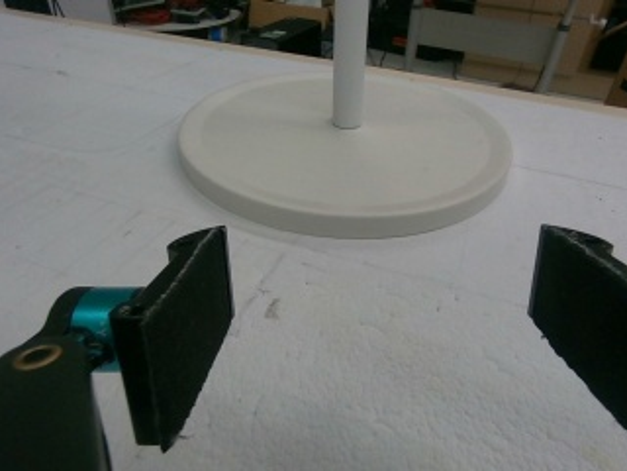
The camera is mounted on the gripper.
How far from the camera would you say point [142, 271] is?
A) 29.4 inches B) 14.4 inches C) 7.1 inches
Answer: C
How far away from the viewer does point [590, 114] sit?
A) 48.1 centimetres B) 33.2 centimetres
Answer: B
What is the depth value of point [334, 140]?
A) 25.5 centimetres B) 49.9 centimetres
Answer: A
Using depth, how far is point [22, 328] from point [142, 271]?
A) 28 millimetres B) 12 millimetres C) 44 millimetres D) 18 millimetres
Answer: C
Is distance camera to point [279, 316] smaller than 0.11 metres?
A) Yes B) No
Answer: B
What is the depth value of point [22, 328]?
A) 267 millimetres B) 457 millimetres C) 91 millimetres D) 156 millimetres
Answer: D
